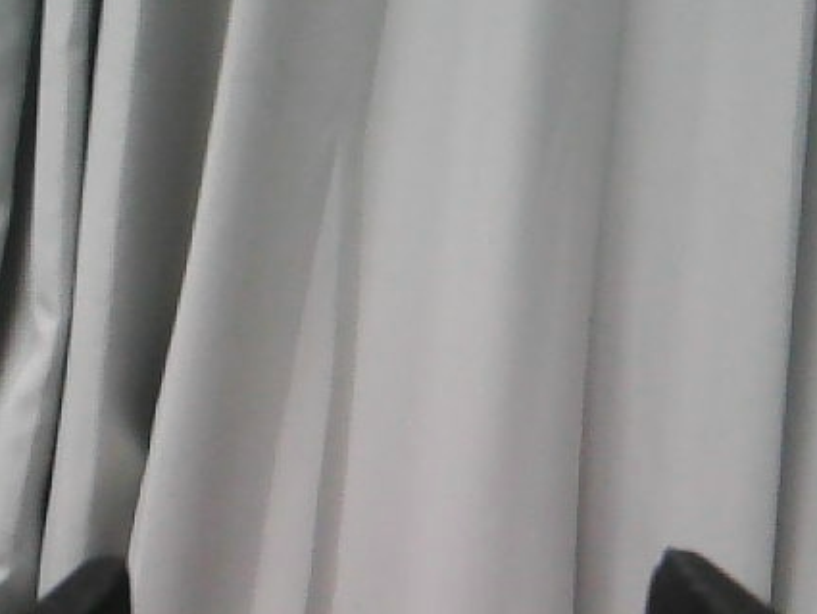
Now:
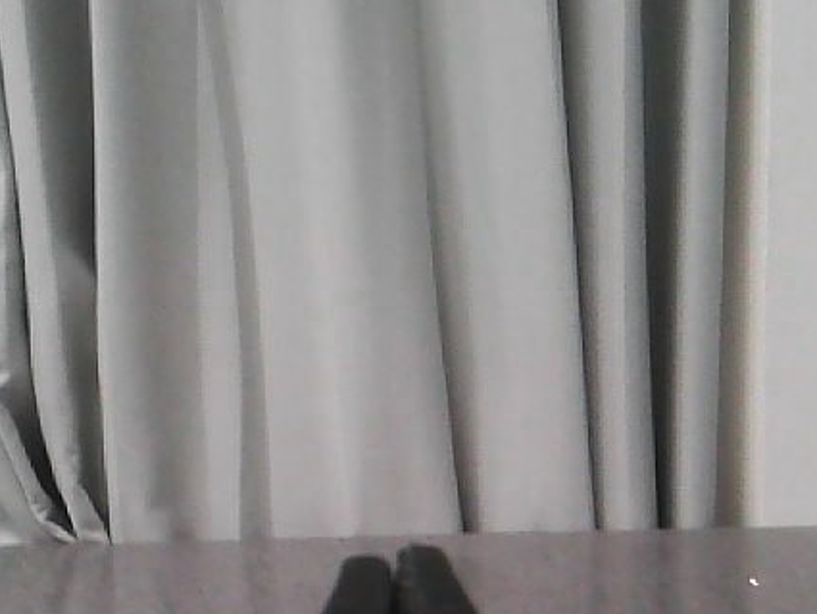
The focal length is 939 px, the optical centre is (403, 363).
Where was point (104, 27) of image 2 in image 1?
[218, 163]
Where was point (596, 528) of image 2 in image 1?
out of view
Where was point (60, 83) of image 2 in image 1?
[148, 219]
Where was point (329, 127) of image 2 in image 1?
[473, 324]
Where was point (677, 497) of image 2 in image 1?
out of view
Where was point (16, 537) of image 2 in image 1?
out of view
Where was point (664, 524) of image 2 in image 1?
out of view
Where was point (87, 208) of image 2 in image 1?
[150, 373]
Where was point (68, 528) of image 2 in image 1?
out of view
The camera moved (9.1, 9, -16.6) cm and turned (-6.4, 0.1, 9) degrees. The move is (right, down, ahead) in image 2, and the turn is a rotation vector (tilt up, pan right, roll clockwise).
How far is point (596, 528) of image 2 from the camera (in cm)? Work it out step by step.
Match in image 1: out of view, so can't triangulate
Depth ≈ 79.2 cm
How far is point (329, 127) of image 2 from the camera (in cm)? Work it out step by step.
Match in image 1: (473, 324)
Lens distortion: small
Corrected for the turn = (473, 324) rotated by (6.4, -0.1, -9) degrees = (457, 208)
Shift in x = 457 − 329 = 128 px
Pixels from centre = 457 − 403 = 54 px
Depth = (focal length × move right − pixels from centre × move ahead) ÷ shift = (939 × 9.1 − 54 × (-16.6)) ÷ 128 = (8544.9 − (-896.4)) ÷ 128 = 9441.3 ÷ 128 = 73.8 cm
